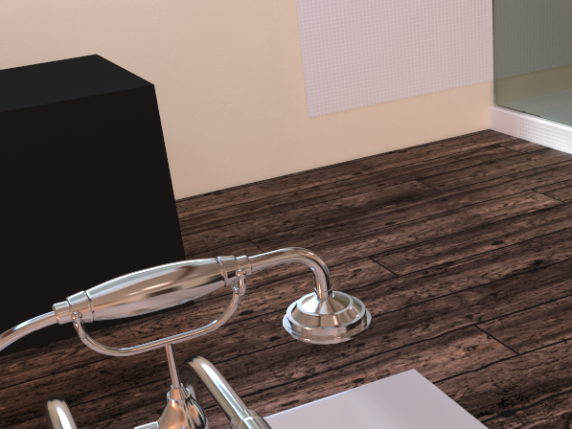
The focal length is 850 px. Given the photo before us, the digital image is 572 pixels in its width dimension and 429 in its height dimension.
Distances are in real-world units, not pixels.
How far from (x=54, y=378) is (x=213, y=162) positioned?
165 cm

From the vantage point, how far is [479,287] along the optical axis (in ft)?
9.21

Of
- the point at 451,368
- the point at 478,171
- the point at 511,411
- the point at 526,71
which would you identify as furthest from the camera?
the point at 526,71

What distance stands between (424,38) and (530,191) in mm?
1030

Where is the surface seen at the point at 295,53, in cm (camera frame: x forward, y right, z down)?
(395, 4, -75)

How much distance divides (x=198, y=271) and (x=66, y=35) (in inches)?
122

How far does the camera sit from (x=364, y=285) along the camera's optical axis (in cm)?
290

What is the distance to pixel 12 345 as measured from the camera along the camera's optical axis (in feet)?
8.74

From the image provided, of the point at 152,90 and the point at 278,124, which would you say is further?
the point at 278,124

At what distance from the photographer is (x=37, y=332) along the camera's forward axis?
268cm

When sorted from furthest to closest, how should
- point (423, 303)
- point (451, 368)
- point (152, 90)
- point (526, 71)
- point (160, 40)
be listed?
point (526, 71) > point (160, 40) > point (423, 303) > point (152, 90) > point (451, 368)

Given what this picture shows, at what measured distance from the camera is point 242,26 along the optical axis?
3798mm

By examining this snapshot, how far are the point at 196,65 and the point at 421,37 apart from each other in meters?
1.16

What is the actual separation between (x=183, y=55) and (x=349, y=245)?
3.87ft

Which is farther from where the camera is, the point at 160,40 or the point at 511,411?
the point at 160,40

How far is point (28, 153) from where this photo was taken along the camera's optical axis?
8.11ft

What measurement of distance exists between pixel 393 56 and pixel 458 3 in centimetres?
43

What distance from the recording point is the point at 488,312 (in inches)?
104

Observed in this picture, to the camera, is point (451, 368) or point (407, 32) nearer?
point (451, 368)

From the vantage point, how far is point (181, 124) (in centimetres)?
382

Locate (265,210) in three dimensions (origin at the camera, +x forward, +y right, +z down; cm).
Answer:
(369, -9, -2)

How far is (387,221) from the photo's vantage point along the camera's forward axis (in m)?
3.43

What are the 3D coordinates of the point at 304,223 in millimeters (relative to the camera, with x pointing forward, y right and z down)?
(3497, 74, 37)
